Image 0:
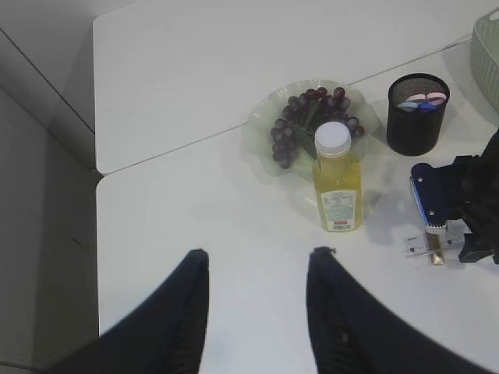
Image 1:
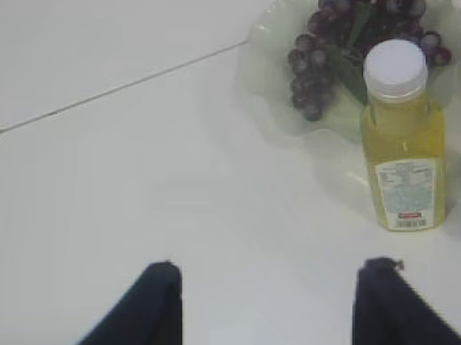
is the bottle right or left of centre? right
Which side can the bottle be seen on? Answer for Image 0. right
